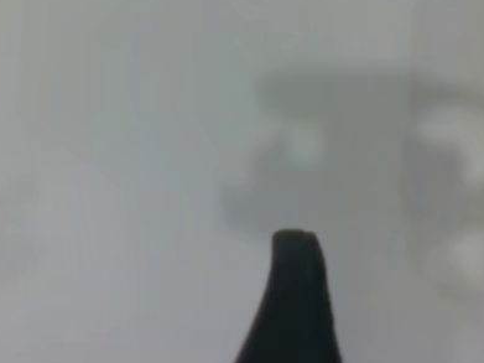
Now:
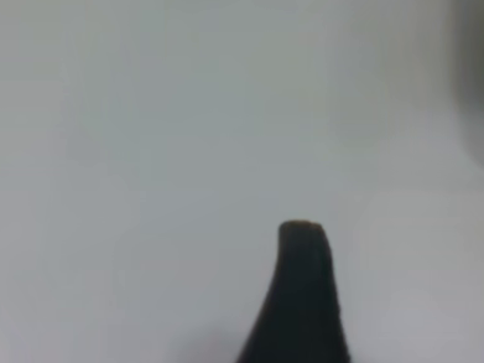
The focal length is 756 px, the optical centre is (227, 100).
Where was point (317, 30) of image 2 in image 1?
[378, 57]
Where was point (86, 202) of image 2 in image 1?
[67, 277]
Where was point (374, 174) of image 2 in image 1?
[447, 271]
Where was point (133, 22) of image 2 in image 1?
[125, 33]
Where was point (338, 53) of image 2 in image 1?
[406, 94]
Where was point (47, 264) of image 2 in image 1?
[22, 352]
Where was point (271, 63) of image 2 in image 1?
[311, 103]
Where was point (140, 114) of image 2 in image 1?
[135, 163]
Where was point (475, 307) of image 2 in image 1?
out of view
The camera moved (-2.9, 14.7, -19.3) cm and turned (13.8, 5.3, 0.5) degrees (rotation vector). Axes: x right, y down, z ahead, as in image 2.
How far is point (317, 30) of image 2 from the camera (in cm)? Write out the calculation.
In image 1: (378, 57)
Lens distortion: small
Without the rotation = (378, 57) rotated by (-13.8, -5.3, -0.5) degrees = (308, 239)
Parallax in y = 239 - 30 = 209 px
Pixels from centre = 239 - 100 = 139 px
Depth = (focal length * move down - pixels from centre * move ahead) / parallax = (756 * 14.7 - 139 * (-19.3)) / 209 = (11113.2 - (-2682.7)) / 209 = 13795.9 / 209 = 66.0 cm
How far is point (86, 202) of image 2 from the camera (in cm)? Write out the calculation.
In image 1: (67, 277)
Lens distortion: small
Without the rotation = (67, 277) rotated by (-13.8, -5.3, -0.5) degrees = (-24, 495)
Parallax in y = 495 - 202 = 293 px
Pixels from centre = 495 - 100 = 395 px
Depth = (focal length * move down - pixels from centre * move ahead) / parallax = (756 * 14.7 - 395 * (-19.3)) / 293 = (11113.2 - (-7623.5)) / 293 = 18736.7 / 293 = 63.9 cm
